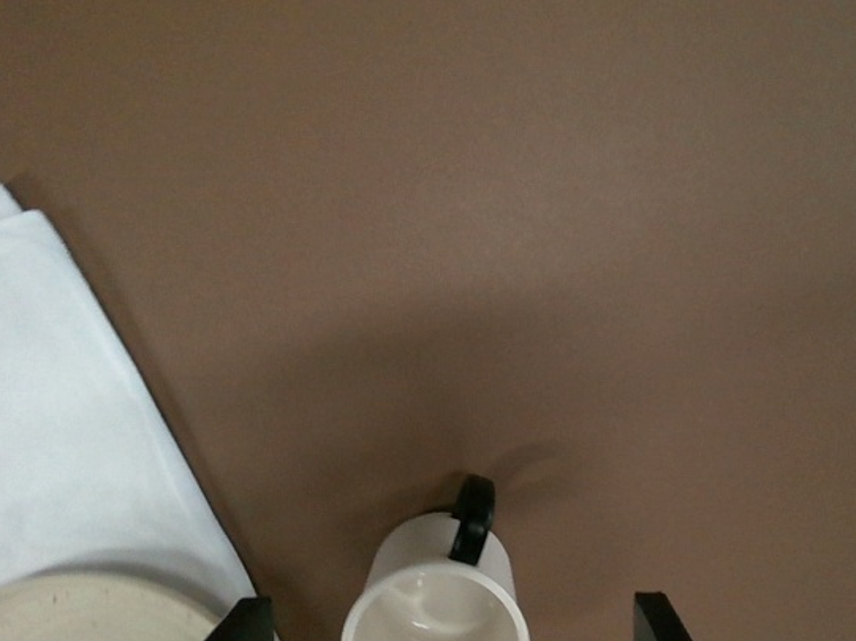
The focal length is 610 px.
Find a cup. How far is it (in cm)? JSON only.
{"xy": [435, 633], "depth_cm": 39.8}
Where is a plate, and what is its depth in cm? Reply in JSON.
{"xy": [70, 637], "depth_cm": 37.8}
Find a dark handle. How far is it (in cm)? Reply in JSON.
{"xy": [475, 502], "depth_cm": 34.3}
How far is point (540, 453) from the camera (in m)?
0.384
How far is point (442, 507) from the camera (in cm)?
38.9
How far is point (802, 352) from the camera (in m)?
0.380
